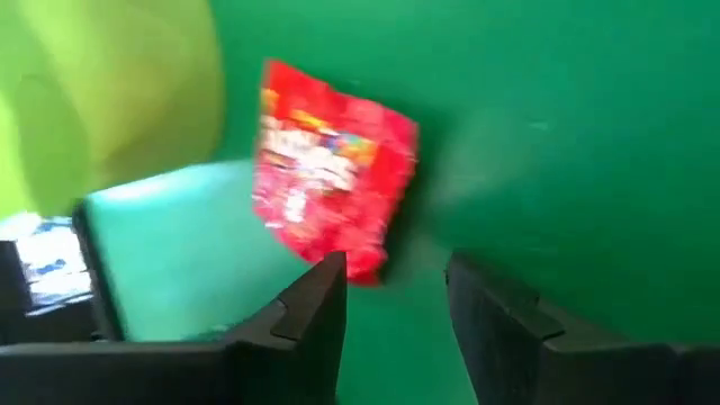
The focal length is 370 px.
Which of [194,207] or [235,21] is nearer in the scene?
[235,21]

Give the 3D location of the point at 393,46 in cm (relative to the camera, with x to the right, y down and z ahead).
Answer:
(0.8, -4.8, 10.9)

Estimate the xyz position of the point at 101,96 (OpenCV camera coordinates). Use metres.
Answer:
(-0.102, -0.042, 0.140)

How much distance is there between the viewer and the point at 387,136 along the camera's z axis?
0.11 metres

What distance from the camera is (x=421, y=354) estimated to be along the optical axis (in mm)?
130

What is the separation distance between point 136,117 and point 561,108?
160mm

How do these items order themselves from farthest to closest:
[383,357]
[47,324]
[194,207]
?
[47,324]
[194,207]
[383,357]

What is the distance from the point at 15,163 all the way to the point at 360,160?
0.12m

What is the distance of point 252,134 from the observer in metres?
0.17

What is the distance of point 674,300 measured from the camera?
76 mm

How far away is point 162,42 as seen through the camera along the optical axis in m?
0.16

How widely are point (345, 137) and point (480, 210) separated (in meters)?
0.05

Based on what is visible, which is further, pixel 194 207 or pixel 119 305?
pixel 119 305

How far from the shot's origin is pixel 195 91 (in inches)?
6.78

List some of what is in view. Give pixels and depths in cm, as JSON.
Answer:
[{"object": "red packet", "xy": [332, 169], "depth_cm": 12.2}]

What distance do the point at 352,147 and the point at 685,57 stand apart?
0.264 feet

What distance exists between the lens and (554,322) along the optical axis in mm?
64

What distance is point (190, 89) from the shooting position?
170mm
